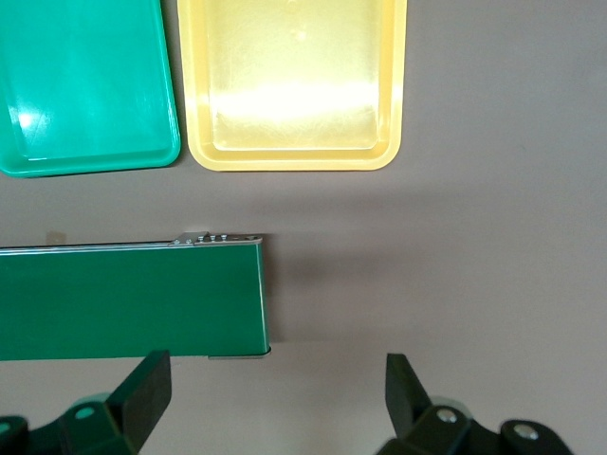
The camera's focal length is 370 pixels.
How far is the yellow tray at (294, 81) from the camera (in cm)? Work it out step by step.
Physical size ≈ 26.3 cm
Opposite edges: (184, 85), (402, 85)
Size in the image = 402 − 184 = 218 px
Depth = focal length × physical size / size in the image = 370 × 26.3 / 218 = 44.6 cm
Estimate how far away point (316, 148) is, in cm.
48.1
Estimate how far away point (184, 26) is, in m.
0.427
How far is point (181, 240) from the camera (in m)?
0.470
